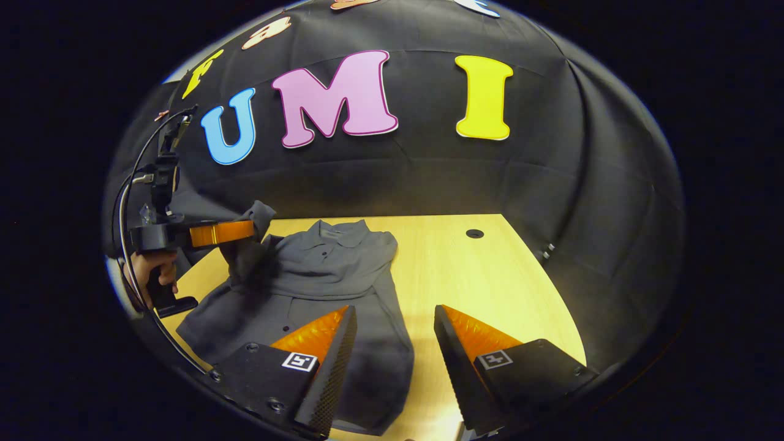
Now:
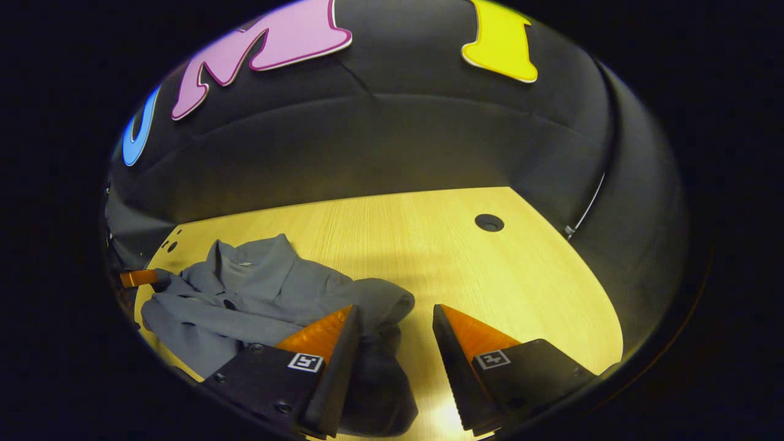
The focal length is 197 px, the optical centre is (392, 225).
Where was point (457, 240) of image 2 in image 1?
[450, 239]
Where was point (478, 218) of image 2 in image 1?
[468, 231]
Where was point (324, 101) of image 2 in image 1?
[384, 160]
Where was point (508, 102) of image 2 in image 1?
[489, 157]
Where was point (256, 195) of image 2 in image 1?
[335, 206]
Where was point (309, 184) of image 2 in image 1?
[371, 204]
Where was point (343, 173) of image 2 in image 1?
[392, 199]
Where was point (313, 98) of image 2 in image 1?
[378, 157]
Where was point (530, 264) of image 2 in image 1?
[491, 254]
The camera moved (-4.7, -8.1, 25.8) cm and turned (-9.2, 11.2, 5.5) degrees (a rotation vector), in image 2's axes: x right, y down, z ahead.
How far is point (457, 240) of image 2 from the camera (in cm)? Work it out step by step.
Match in image 1: (450, 239)
Lens distortion: small
Corrected for the turn = (450, 239) rotated by (9.2, -11.2, -5.5) degrees = (410, 204)
Parallax in x = 410 - 457 = -47 px
Pixels from centre = 410 - 392 = 18 px
Depth = (focal length * move right - pixels from centre * move ahead) / parallax = (197 * (-4.7) - 18 * 25.8) / (-47) = (-925.9 - 464.4) / (-47) = -1390.3 / (-47) = 29.6 cm
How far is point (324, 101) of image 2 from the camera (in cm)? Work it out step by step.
Match in image 1: (384, 160)
Lens distortion: too large to triangulate
Depth by eye ~ 22.5 cm
